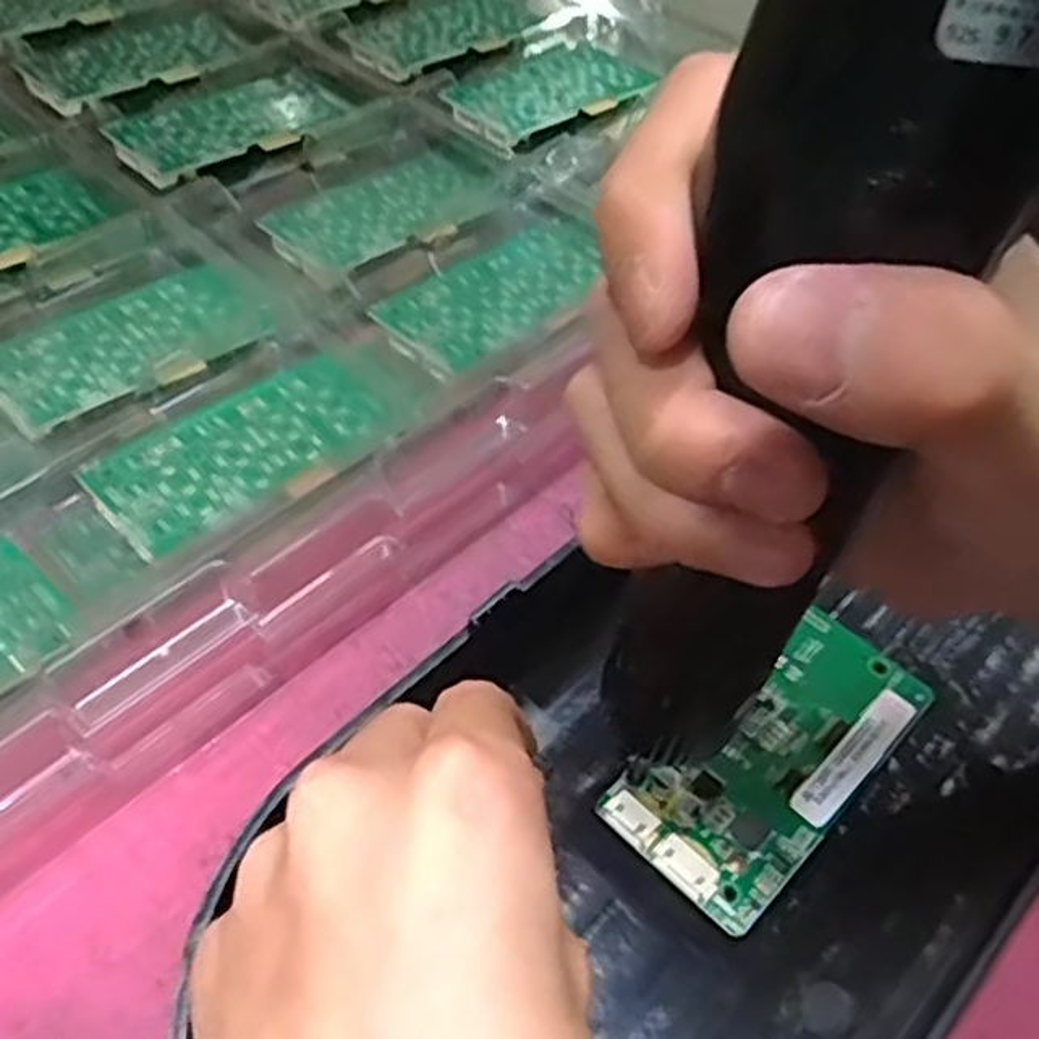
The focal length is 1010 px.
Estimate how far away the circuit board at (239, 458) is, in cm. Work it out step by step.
Opposite edges: (104, 519), (382, 389)
Actual span ≈ 9.6 cm
Apparent span = √((382 - 104)² + (519 - 389)²) = 307 px
Distance = focal length · actual span / apparent span = 1010 · 9.6 / 307 = 31.6 cm
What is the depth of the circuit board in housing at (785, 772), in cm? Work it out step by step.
Opposite edges: (865, 639), (664, 879)
Actual span ≈ 8.4 cm
Apparent span = √((865 - 664)² + (879 - 639)²) = 313 px
Distance = focal length · actual span / apparent span = 1010 · 8.4 / 313 = 27.1 cm
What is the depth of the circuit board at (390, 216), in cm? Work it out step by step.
Opposite edges: (281, 257), (487, 176)
Actual span ≈ 8.8 cm
Apparent span = √((487 - 281)² + (257 - 176)²) = 221 px
Distance = focal length · actual span / apparent span = 1010 · 8.8 / 221 = 40.2 cm
